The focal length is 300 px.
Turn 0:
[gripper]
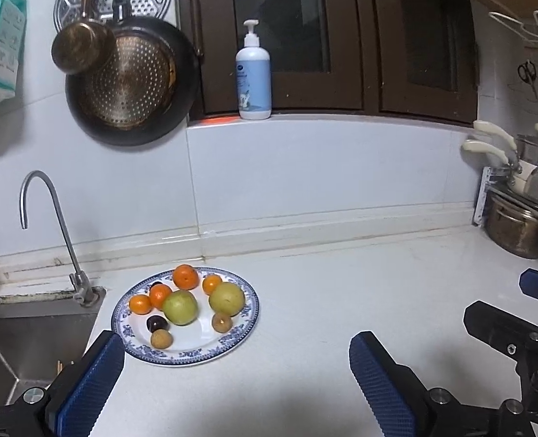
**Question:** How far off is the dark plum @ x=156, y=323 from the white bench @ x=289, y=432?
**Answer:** approx. 22.6 centimetres

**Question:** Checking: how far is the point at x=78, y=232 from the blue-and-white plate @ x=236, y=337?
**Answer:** approx. 38.8 centimetres

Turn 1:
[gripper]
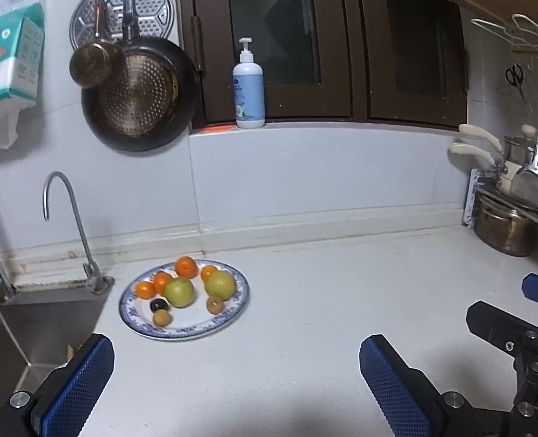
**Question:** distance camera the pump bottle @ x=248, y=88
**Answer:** approx. 54.7 centimetres

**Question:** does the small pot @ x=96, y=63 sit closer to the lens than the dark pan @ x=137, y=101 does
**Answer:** yes

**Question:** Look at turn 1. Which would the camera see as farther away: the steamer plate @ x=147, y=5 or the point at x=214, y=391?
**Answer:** the steamer plate @ x=147, y=5

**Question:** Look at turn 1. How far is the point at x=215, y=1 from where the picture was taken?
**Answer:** approx. 51.8 centimetres

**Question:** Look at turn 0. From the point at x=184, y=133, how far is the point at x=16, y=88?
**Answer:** approx. 34.9 centimetres

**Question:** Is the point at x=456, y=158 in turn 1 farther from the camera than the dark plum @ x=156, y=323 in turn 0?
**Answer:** yes

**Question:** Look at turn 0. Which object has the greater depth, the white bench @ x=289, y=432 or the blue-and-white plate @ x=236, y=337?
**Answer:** the blue-and-white plate

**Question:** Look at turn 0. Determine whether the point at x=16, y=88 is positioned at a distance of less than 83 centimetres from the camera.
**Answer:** yes

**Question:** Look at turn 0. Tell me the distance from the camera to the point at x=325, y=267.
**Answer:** approx. 53.2 centimetres

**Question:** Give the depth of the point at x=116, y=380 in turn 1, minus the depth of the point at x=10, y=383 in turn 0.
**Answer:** -10.2 centimetres

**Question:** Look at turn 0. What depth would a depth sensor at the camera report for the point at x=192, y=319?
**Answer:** approx. 38.8 centimetres

